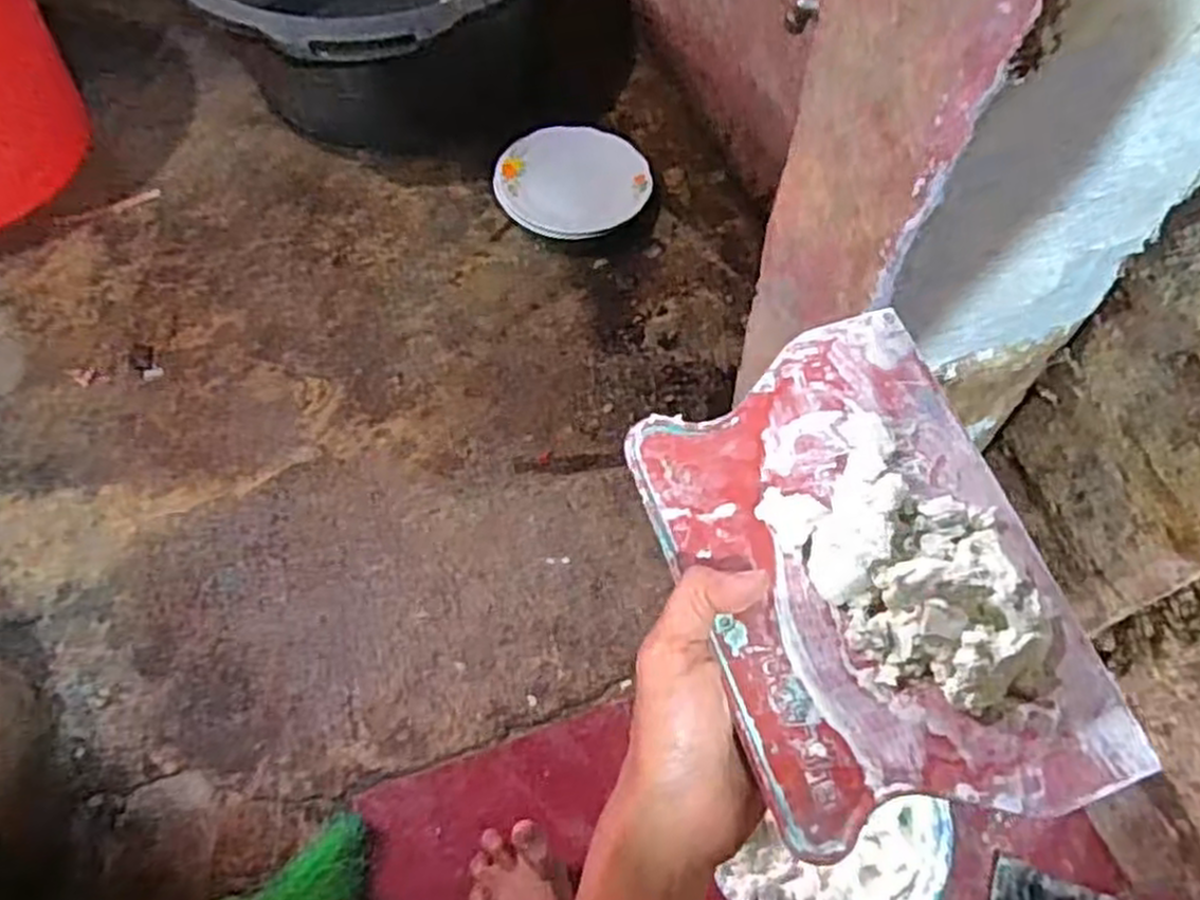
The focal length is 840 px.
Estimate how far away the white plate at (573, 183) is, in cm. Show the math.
Edge pixels: (492, 183), (653, 183)
True size: about 22.4 cm
Size in the image = 653 - 492 = 161 px
Distance = focal length * true size / size in the image = 840 * 22.4 / 161 = 116.9 cm
